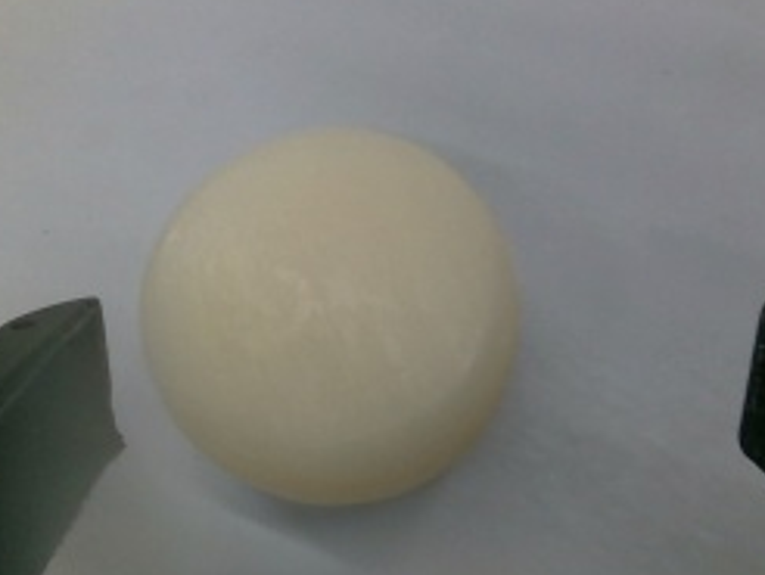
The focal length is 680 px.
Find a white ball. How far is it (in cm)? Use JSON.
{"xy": [328, 303], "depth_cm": 11.0}
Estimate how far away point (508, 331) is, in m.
0.115
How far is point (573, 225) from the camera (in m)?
0.150
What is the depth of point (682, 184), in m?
0.151
